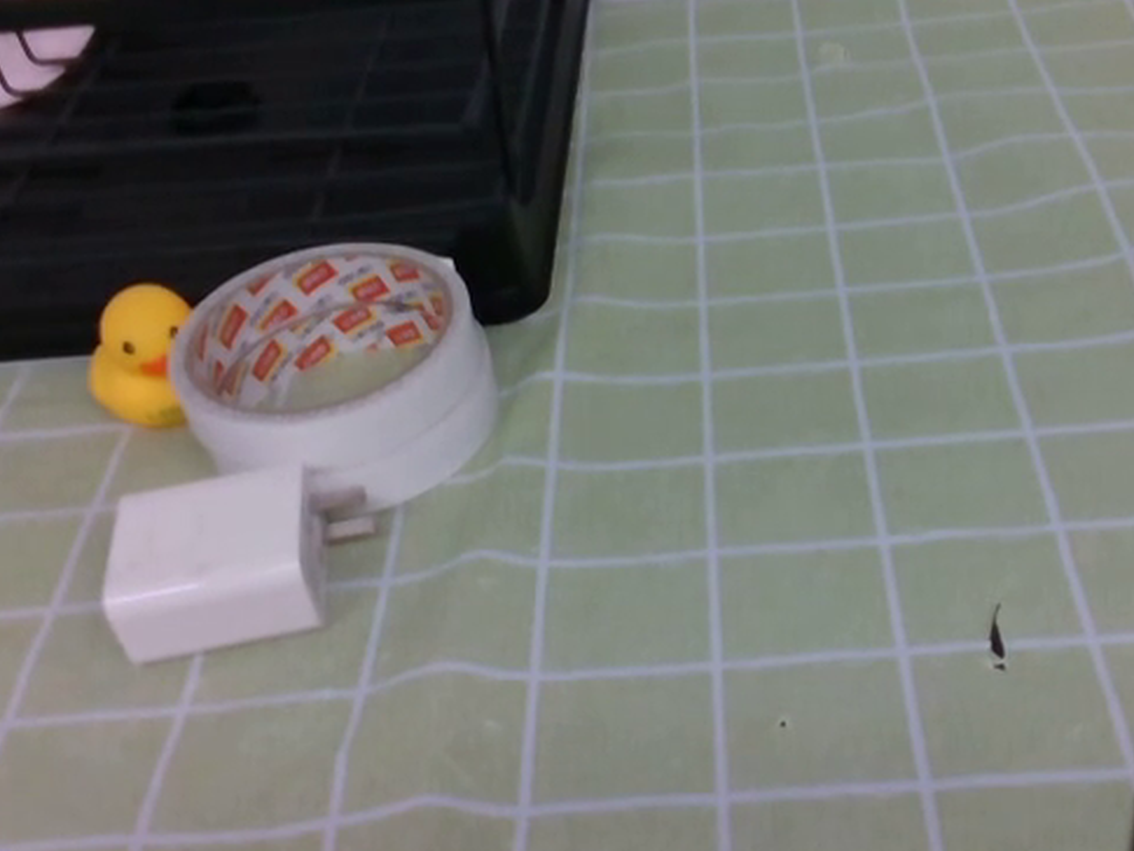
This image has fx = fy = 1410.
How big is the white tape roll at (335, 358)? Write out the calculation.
Actual span ≈ 8.7 cm
Edge pixels: (196, 437), (476, 325)
Span in pixels = √((476 − 196)² + (437 − 325)²) = 302 px
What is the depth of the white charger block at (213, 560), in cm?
37.8
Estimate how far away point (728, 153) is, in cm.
53.6
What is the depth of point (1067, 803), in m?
0.327
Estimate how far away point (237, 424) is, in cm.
40.0
